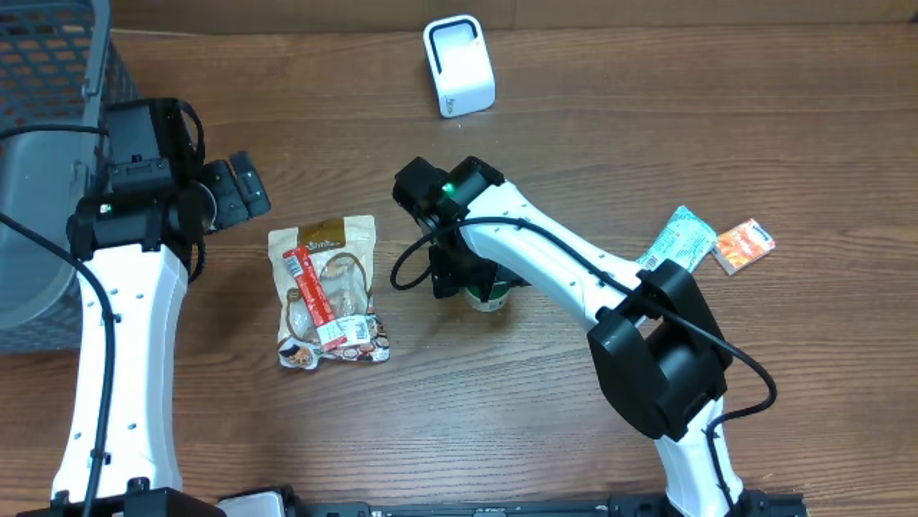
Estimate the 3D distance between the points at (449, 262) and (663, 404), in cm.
35.3
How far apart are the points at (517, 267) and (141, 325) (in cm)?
30.6
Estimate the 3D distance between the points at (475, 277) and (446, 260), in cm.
5.0
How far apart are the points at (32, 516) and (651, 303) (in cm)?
44.7
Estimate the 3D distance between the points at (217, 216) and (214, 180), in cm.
3.7
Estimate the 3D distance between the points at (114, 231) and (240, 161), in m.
0.231
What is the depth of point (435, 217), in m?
0.626
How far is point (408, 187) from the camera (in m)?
0.708
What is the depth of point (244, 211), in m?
0.676
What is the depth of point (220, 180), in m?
0.667
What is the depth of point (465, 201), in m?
0.609
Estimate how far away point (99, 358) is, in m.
0.432
